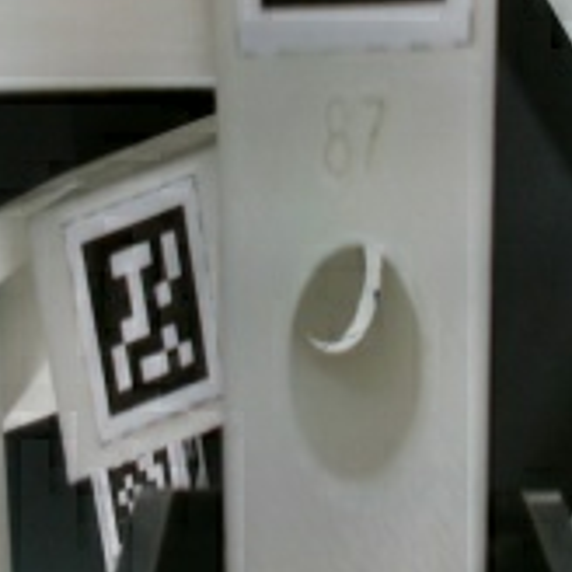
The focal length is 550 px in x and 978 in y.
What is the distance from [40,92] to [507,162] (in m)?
0.172

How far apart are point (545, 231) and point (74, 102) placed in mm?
177

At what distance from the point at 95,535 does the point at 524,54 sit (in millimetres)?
193

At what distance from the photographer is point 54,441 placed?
0.218 metres

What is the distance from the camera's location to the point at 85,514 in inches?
8.74

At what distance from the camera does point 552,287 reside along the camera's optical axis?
20.7 centimetres

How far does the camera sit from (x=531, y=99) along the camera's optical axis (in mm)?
199

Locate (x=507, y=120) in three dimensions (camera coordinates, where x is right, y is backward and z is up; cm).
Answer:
(8.2, -20.0, 3.4)

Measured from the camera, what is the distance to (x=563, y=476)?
0.216 meters

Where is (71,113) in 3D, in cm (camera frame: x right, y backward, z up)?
(-7.8, -20.3, 3.5)

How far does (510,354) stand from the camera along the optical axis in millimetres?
211

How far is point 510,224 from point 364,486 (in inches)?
6.16

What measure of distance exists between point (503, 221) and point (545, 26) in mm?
42

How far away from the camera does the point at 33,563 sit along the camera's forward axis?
0.223 meters

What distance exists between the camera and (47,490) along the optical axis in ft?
0.721

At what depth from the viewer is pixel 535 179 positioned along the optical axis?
0.664ft

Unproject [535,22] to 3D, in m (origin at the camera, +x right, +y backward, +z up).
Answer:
(0.091, -0.195, 0.054)
